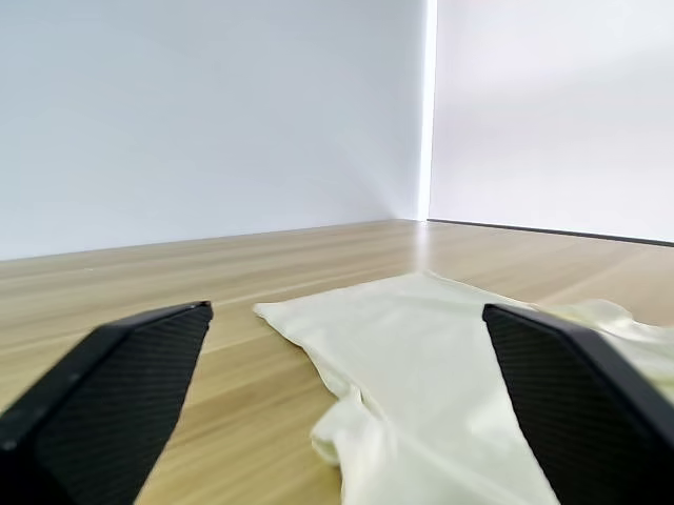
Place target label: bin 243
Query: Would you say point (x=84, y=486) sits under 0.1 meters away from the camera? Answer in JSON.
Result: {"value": true}
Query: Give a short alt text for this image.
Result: Pale cloth on wooden surface
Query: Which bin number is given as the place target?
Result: Bin 243
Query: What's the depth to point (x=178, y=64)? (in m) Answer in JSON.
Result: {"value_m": 0.578}
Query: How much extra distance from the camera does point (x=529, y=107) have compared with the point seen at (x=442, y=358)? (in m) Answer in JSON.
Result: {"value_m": 0.523}
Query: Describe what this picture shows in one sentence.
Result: A pale, slightly crumpled piece of fabric lies on a light wood-grain surface in front of plain white walls, with two dark gripper fingers in the foreground.
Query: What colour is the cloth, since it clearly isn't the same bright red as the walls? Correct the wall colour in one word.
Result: White
